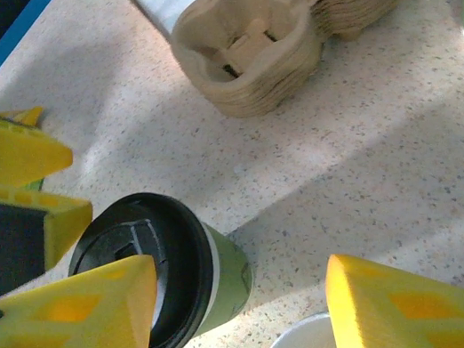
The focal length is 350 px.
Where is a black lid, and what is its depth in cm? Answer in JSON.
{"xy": [154, 224], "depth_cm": 17.2}
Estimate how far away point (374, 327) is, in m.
0.063
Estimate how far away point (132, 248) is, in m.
0.173
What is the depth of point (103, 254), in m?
0.180
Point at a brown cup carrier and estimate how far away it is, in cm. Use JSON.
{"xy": [246, 44], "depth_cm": 31.1}
